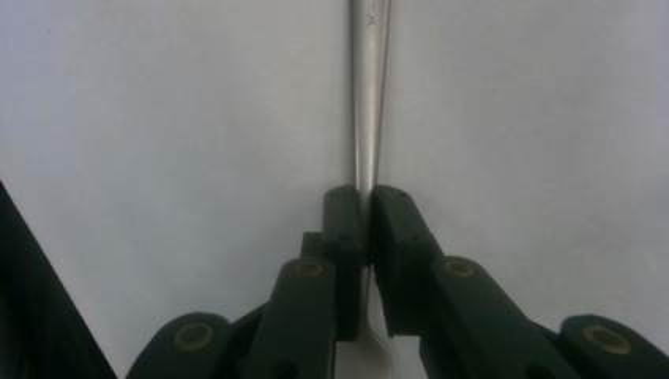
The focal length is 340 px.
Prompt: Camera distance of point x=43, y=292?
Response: Point x=43, y=292 sits about 11.5 cm away.

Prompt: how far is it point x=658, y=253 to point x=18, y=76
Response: Around 21.8 cm.

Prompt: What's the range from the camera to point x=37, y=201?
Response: Point x=37, y=201 sits about 11.3 cm away.

